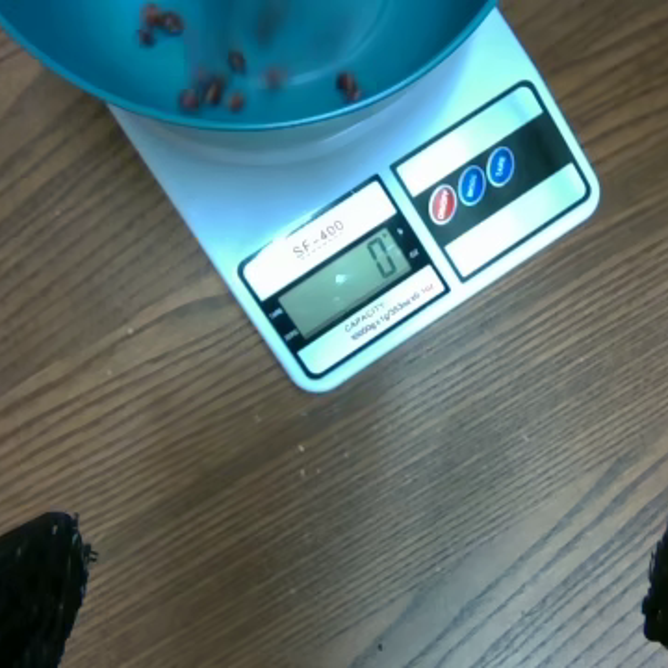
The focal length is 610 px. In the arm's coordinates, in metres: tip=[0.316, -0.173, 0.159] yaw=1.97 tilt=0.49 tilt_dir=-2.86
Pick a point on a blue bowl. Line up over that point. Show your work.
Blue bowl: at (383, 39)
Spot straight below the gripper: (352, 424)
Error right in the image ~ 0.011 m
Error up in the image ~ 0.154 m
Image right, in the arm's axes = (cos(yaw), sin(yaw)) = (cos(1.97), sin(1.97)) = (-0.389, 0.921)
Image up, in the arm's axes = (-sin(yaw), cos(yaw)) = (-0.921, -0.389)
Move = error right * image right + error up * image up = 0.011 * (-0.389, 0.921) + 0.154 * (-0.921, -0.389) = (-0.146, -0.050) m
New position = tip + move = (0.316, -0.173) + (-0.146, -0.050) = (0.170, -0.223) m
Distance to move = sqrt((-0.146)**2 + (-0.050)**2) = 0.154 m
Lined up to begin with (within 0.02 m)? 0.154 >= 0.02, so no
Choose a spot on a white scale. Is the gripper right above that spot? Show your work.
White scale: at (366, 219)
Spot straight below the gripper: (352, 424)
Error right in the image ~ 0.005 m
Error up in the image ~ 0.084 m
Image right, in the arm's axes = (cos(yaw), sin(yaw)) = (cos(1.97), sin(1.97)) = (-0.389, 0.921)
Image up, in the arm's axes = (-sin(yaw), cos(yaw)) = (-0.921, -0.389)
Move = error right * image right + error up * image up = 0.005 * (-0.389, 0.921) + 0.084 * (-0.921, -0.389) = (-0.079, -0.028) m
New position = tip + move = (0.316, -0.173) + (-0.079, -0.028) = (0.237, -0.201) m
Distance to move = sqrt((-0.079)**2 + (-0.028)**2) = 0.084 m
Lined up (within 0.02 m)? 0.084 >= 0.02, so no
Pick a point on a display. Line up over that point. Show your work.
Display: at (362, 271)
Spot straight below the gripper: (352, 424)
Error right in the image ~ 0.004 m
Error up in the image ~ 0.063 m
Image right, in the arm's axes = (cos(yaw), sin(yaw)) = (cos(1.97), sin(1.97)) = (-0.389, 0.921)
Image up, in the arm's axes = (-sin(yaw), cos(yaw)) = (-0.921, -0.389)
Move = error right * image right + error up * image up = 0.004 * (-0.389, 0.921) + 0.063 * (-0.921, -0.389) = (-0.060, -0.021) m
New position = tip + move = (0.316, -0.173) + (-0.060, -0.021) = (0.256, -0.194) m
Distance to move = sqrt((-0.060)**2 + (-0.021)**2) = 0.064 m
Lined up to begin with (within 0.02 m)? 0.064 >= 0.02, so no
